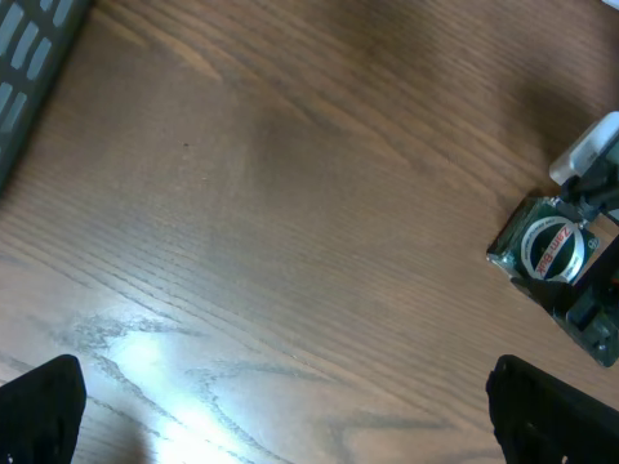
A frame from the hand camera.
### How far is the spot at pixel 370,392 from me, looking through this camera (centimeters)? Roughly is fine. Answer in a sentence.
From the lens, the spot at pixel 370,392 is about 34 cm away.

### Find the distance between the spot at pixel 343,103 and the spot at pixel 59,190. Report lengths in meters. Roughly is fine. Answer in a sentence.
Going straight from the spot at pixel 343,103 to the spot at pixel 59,190 covers 0.22 m.

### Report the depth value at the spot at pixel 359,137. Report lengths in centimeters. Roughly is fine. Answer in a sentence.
From the viewpoint of this photo, the spot at pixel 359,137 is 33 cm away.

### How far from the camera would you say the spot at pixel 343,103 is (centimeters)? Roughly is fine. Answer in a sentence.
From where the picture was taken, the spot at pixel 343,103 is about 33 cm away.

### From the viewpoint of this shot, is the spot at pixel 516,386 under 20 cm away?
yes

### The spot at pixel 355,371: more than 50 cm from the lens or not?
no

